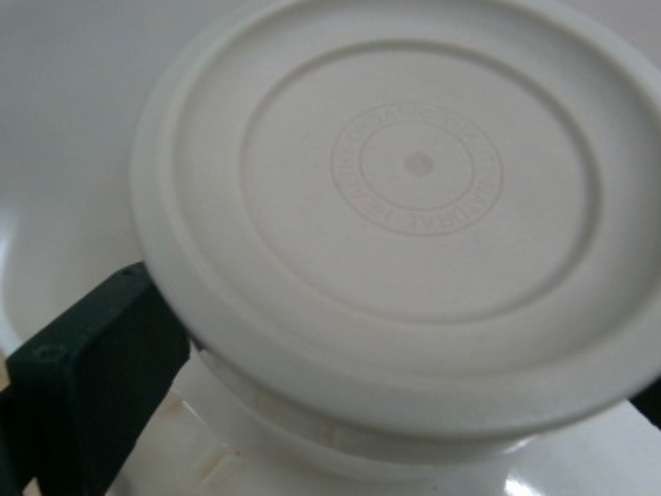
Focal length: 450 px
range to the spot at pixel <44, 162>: 98mm
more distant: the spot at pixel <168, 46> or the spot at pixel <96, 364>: the spot at pixel <168, 46>
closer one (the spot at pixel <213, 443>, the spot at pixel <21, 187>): the spot at pixel <21, 187>
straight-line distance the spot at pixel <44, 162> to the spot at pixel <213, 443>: 83mm
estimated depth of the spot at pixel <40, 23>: 85mm
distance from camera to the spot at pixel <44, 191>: 101mm
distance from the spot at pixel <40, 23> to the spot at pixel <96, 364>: 65mm
